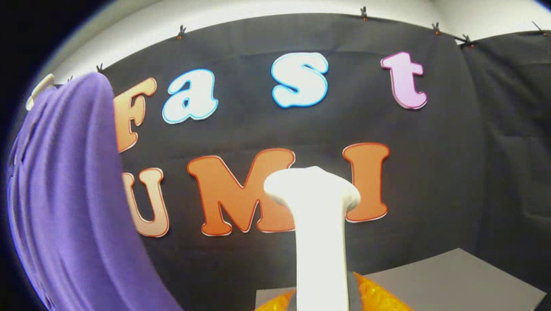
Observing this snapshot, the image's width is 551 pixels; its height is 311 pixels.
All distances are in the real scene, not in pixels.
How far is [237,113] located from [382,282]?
2.354ft

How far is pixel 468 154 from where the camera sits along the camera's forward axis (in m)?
0.68

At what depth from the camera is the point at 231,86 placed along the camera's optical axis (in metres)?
0.77

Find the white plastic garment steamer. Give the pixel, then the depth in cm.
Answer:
[320, 271], 10.4 cm

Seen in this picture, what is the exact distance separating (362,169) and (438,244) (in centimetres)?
53.0

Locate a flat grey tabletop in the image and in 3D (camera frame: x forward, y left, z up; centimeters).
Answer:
(469,285), at (23.8, -38.5, -28.8)

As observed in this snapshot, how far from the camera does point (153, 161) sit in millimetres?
780

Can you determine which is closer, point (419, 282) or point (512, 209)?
point (419, 282)

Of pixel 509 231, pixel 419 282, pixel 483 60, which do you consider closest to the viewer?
pixel 419 282

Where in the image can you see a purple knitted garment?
(77, 230)

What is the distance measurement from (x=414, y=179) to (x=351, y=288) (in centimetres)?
76.4

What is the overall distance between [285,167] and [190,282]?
66.9cm

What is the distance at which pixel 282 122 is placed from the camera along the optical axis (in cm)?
74.1

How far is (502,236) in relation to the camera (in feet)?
1.76

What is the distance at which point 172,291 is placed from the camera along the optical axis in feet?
2.43

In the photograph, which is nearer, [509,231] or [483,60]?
[509,231]

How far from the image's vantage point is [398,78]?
0.73 m

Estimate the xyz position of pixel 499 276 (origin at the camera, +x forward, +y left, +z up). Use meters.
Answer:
(0.216, -0.479, -0.277)

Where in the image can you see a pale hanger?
(38,89)

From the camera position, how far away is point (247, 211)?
73.2 cm

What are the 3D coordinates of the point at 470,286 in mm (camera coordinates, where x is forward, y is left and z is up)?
(234, -385, -288)
